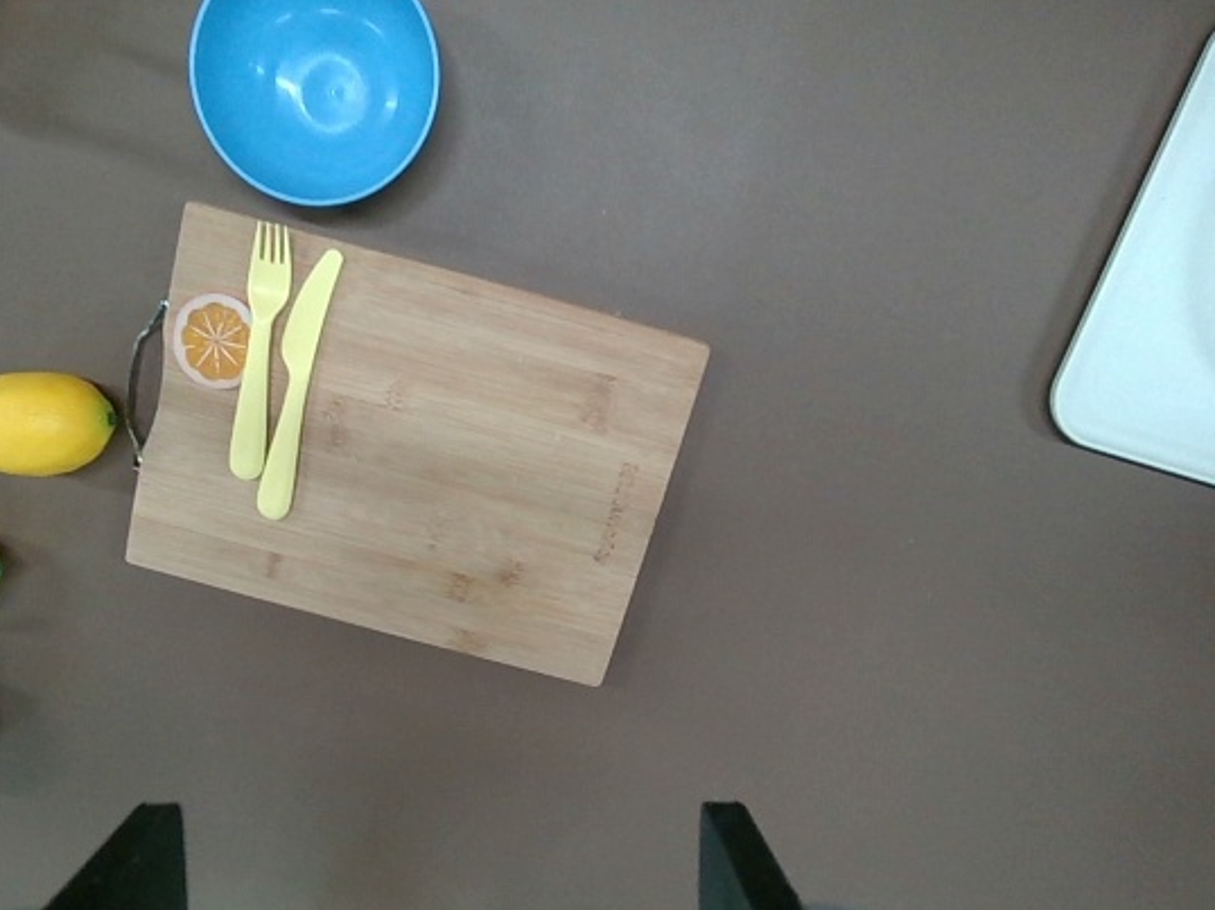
The orange @ x=213, y=321 — how wide is it in reality in centimeters? Digits only.
=> 4.7
Compute the depth of the plate @ x=1132, y=396 in camera coordinates. Report lengths in centimeters. Digits only.
=> 54.4
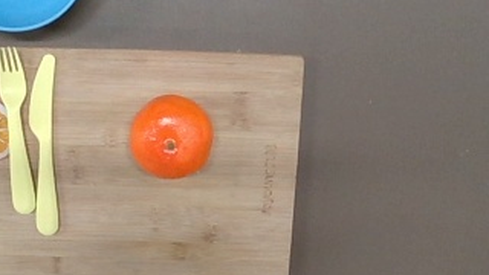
Compute the depth of the yellow plastic knife @ x=40, y=109 in camera coordinates. Report lengths in centimeters. Digits only.
=> 55.4
